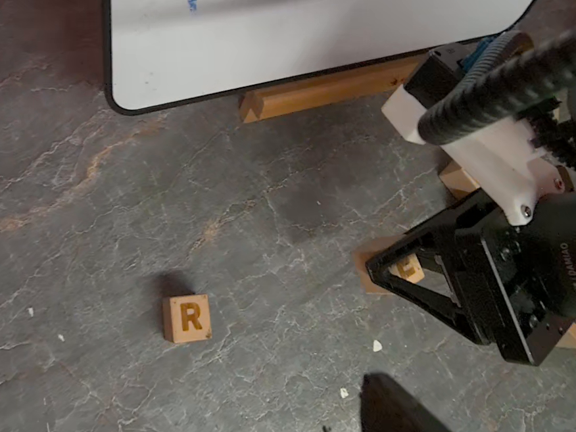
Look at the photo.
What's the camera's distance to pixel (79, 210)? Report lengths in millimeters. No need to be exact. Approximately 331 millimeters.
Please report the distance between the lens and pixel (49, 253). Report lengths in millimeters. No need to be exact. Approximately 315 millimeters.
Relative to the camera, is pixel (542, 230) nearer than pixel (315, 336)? Yes.
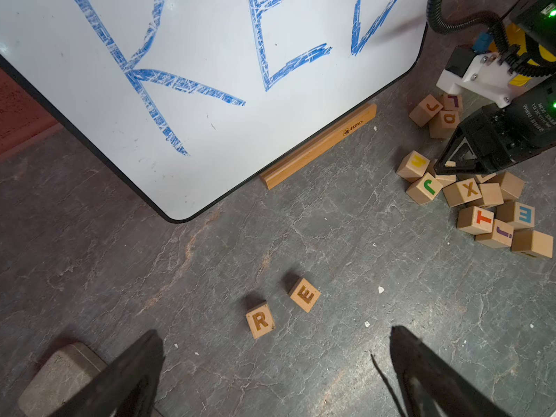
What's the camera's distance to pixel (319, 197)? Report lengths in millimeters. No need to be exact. Approximately 362 millimeters.
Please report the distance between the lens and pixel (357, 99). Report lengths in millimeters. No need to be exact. Approximately 330 millimeters.
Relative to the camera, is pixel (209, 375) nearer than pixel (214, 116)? No.
